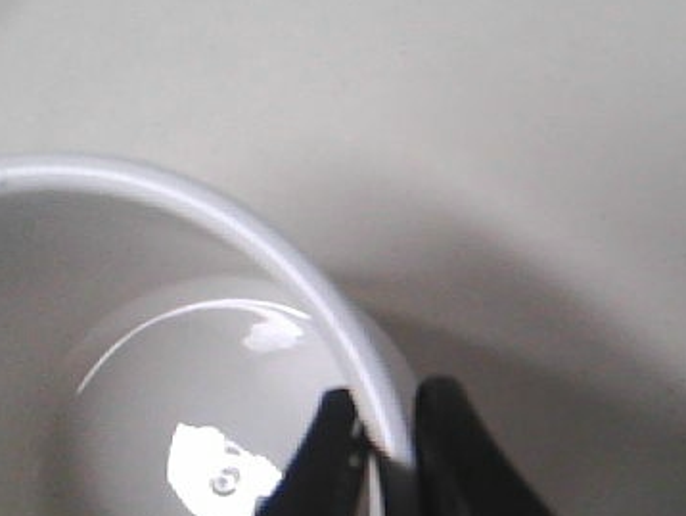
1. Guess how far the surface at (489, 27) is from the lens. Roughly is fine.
215 millimeters, roughly.
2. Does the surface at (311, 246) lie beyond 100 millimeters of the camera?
Yes
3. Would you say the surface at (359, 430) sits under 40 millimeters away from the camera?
No
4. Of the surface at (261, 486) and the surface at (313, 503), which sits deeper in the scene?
The more distant is the surface at (261, 486).
